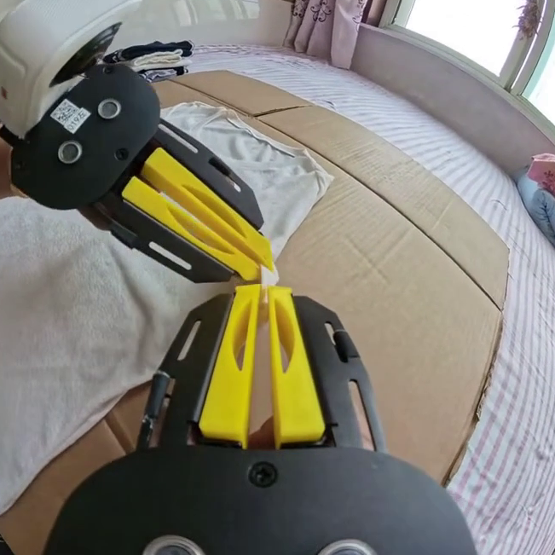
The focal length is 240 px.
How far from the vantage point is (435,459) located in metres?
0.22

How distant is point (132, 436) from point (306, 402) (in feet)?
0.79

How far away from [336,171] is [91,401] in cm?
62.1

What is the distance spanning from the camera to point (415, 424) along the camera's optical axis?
0.25m

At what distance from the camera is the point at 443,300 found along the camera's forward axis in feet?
1.23

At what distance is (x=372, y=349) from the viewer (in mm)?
300

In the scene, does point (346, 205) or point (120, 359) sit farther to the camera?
point (346, 205)

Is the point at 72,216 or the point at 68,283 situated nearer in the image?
the point at 68,283

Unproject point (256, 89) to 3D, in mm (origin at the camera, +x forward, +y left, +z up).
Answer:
(810, 74, 769)

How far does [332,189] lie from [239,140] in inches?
10.30

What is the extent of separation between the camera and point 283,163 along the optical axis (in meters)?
0.50

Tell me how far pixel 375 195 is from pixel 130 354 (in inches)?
21.75

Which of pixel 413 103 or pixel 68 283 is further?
pixel 413 103

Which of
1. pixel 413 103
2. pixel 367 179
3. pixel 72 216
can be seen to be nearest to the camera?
pixel 72 216

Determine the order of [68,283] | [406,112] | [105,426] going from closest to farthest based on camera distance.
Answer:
[105,426] → [68,283] → [406,112]

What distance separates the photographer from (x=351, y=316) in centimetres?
32.2

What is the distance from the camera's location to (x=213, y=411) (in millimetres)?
61

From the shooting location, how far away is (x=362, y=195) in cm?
49.4

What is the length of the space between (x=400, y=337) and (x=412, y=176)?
20.56 inches

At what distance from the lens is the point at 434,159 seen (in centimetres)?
84.1

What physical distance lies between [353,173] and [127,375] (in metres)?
0.60

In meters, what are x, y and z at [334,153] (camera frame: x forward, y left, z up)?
(0.585, -0.154, 0.329)

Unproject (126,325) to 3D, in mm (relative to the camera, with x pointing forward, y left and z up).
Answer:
(251, 184, -56)
